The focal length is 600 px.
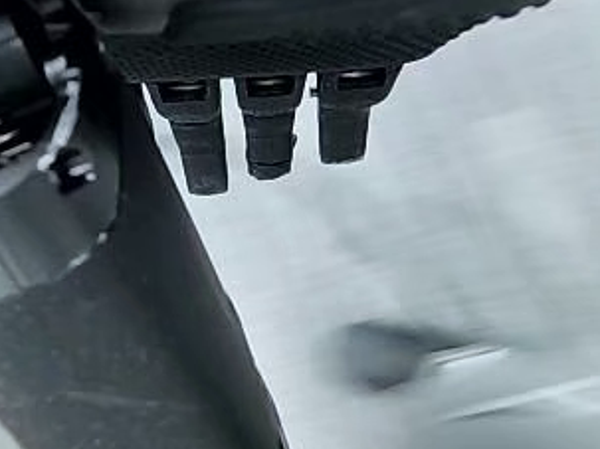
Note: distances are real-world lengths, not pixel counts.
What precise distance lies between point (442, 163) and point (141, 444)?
54.2 centimetres

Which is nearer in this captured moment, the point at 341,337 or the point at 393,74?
the point at 393,74

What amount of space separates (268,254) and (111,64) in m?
0.553

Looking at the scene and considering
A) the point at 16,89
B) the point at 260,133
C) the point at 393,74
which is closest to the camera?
the point at 16,89

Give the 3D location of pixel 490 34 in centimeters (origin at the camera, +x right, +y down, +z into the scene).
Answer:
(17.0, -17.4, 59.1)

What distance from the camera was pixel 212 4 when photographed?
0.189 ft

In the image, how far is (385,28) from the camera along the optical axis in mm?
66

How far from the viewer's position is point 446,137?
58.9 cm

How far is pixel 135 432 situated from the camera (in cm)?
7.2

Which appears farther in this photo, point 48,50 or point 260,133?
point 260,133

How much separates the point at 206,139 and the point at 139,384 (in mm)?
74

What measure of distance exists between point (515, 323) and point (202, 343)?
0.524 meters

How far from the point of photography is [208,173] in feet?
0.491

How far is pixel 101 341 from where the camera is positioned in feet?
0.210

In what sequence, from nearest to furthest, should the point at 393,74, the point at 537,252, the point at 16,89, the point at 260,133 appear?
the point at 16,89
the point at 393,74
the point at 260,133
the point at 537,252

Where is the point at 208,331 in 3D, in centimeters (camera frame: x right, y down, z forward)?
(-1.2, 1.4, 7.5)

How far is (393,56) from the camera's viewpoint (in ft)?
0.241

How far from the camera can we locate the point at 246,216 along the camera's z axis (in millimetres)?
627

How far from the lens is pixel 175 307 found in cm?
6.9

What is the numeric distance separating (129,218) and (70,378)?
0.020 m

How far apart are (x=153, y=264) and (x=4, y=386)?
22 millimetres

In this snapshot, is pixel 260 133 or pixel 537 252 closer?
pixel 260 133

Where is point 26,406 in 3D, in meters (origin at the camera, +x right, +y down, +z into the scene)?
(-0.032, 0.022, 0.067)
